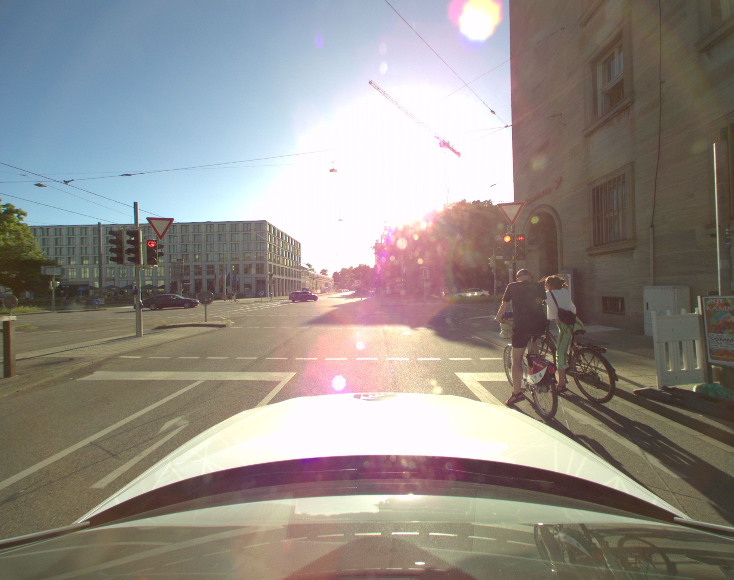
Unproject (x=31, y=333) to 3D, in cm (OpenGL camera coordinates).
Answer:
(-1433, -186, -1155)

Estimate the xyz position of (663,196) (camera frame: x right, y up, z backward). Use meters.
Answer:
(7.48, 2.33, -7.05)

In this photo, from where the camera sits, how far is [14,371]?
4.91m

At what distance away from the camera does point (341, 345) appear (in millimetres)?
7834

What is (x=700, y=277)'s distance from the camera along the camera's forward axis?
20.6ft

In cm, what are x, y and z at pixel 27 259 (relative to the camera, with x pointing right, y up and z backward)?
(-4574, 376, -3639)

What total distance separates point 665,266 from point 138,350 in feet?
45.4

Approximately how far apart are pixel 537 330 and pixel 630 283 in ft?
23.0

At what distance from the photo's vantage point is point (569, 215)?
10.4 meters

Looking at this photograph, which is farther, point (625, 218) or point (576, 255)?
point (576, 255)

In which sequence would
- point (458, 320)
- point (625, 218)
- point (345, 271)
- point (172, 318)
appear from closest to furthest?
point (625, 218)
point (458, 320)
point (172, 318)
point (345, 271)

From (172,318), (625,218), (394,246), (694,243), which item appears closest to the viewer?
(694,243)

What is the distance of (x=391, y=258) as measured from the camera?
4681 centimetres

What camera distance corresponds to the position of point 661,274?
7.13 metres

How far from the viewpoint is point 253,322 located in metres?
13.4

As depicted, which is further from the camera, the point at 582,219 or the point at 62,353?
the point at 582,219

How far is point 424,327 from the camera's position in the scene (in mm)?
11493

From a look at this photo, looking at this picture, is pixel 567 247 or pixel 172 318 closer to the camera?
pixel 567 247

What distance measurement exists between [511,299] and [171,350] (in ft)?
26.8

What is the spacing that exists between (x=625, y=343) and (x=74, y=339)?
1675 cm

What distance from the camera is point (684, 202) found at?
655 centimetres

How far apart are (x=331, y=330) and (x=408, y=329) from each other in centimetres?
307

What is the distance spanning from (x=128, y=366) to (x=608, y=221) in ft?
44.0
